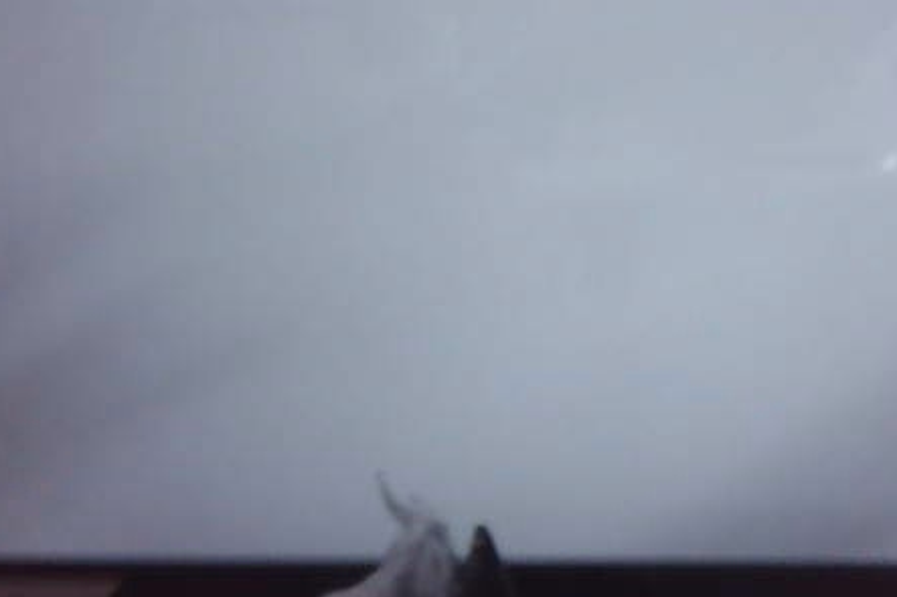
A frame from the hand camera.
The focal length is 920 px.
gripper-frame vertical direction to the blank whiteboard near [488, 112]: down
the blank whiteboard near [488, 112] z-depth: 18.4 in
